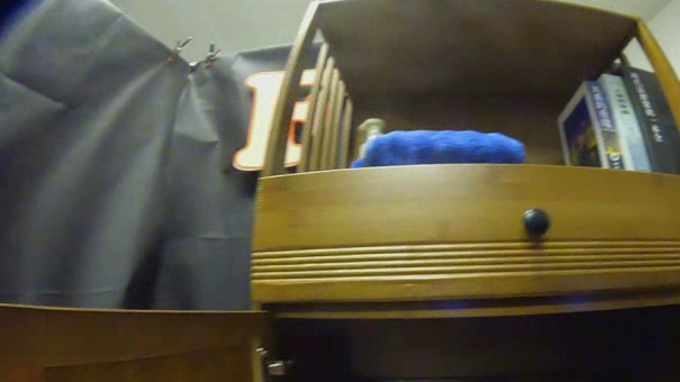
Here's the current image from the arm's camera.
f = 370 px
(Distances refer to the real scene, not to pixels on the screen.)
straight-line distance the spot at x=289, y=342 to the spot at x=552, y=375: 19.1 inches
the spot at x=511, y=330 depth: 21.2 inches
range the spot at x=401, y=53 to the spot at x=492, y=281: 22.5 inches
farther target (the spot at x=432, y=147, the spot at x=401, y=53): the spot at x=401, y=53
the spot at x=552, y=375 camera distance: 18.9 inches
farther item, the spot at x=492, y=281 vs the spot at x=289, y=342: the spot at x=289, y=342
